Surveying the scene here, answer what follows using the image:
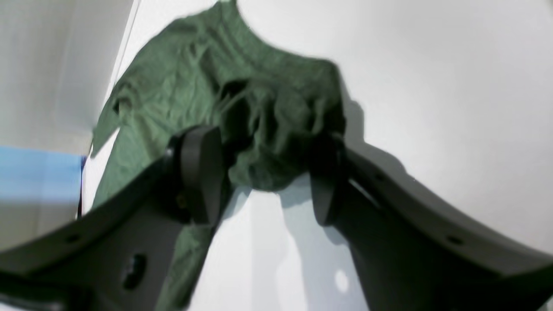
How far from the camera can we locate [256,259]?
0.15 metres

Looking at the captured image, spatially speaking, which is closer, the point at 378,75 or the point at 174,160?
the point at 174,160

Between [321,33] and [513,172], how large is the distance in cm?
11.4

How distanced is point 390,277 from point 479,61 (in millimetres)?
86

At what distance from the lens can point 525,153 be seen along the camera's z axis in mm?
77

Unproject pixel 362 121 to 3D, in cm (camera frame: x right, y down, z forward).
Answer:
(4.3, -1.7, 11.7)

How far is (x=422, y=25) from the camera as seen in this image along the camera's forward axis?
104 millimetres

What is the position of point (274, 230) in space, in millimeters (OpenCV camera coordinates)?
(0, 46, 146)

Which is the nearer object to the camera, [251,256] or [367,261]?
[367,261]

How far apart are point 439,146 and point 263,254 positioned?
4.47 inches

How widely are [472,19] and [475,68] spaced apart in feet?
0.07

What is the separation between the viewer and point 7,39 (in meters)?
0.46

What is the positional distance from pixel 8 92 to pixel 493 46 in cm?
78.5

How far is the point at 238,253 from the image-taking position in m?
0.17

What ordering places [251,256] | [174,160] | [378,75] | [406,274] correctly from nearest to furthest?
[406,274] → [174,160] → [378,75] → [251,256]

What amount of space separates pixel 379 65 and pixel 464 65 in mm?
34

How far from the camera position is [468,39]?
92mm

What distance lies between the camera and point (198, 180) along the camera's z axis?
8.3 centimetres

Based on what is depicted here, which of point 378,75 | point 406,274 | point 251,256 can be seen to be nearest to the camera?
point 406,274

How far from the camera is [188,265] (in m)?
0.20

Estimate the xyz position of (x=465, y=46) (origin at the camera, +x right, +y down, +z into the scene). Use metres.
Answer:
(0.075, -0.043, 0.092)

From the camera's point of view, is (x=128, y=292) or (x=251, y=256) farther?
(x=251, y=256)

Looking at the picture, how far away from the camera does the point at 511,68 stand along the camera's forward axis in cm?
8.2
